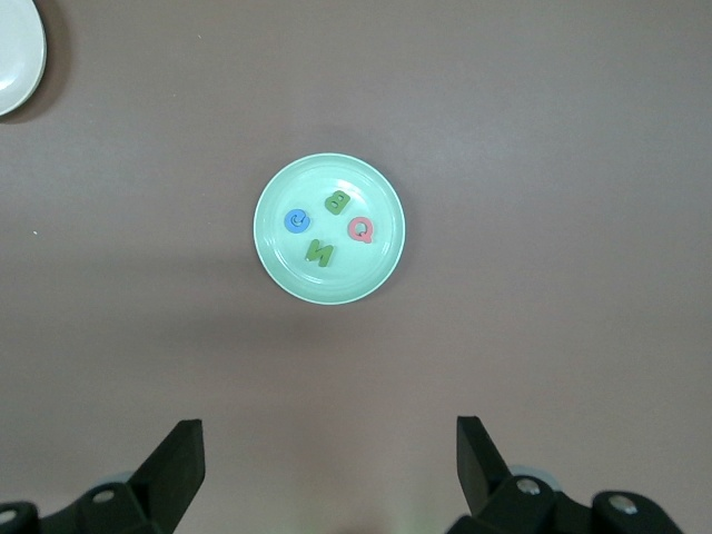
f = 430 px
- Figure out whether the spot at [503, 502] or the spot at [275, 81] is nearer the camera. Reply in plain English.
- In the comparison between the spot at [275, 81] and the spot at [503, 502], the closer to the camera is the spot at [503, 502].
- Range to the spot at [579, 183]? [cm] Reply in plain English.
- The camera is separated from the spot at [579, 183] by 57.1 cm.
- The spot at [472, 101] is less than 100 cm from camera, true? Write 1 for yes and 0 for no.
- 1
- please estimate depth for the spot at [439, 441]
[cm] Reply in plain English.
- The camera is separated from the spot at [439, 441] by 63.7 cm.
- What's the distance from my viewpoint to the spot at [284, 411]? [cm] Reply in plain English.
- The image puts the spot at [284, 411] at a depth of 63.4 cm.
